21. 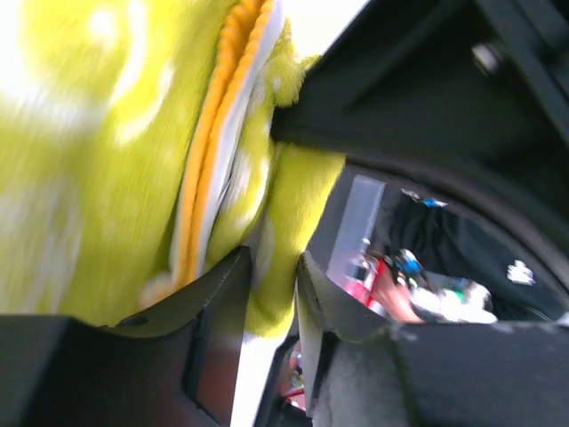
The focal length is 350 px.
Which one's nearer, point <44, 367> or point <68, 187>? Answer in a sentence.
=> It looks like point <44, 367> is nearer.
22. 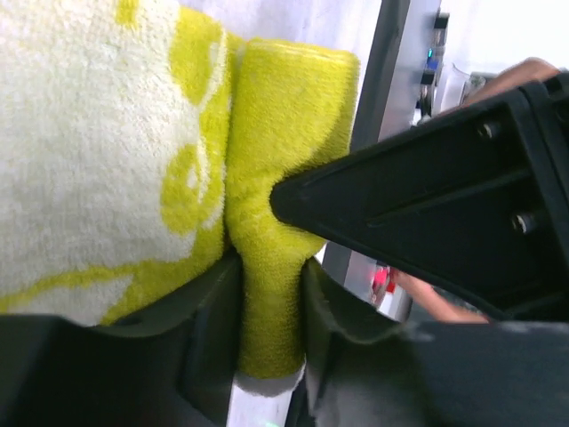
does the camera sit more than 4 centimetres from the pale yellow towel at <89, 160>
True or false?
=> true
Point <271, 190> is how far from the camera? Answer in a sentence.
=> The depth is 12.4 centimetres.
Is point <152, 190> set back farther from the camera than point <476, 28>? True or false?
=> false
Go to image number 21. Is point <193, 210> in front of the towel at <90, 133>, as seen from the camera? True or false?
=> false
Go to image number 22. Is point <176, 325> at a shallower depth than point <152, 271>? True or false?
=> true
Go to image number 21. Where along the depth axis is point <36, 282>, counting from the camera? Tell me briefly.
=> Roughly 8.4 centimetres.
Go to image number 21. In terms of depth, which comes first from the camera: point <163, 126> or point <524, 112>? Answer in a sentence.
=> Point <524, 112> is in front.
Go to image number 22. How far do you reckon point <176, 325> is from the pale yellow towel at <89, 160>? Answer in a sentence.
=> I get 4.2 centimetres.
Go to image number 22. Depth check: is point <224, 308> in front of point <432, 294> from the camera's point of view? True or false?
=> true
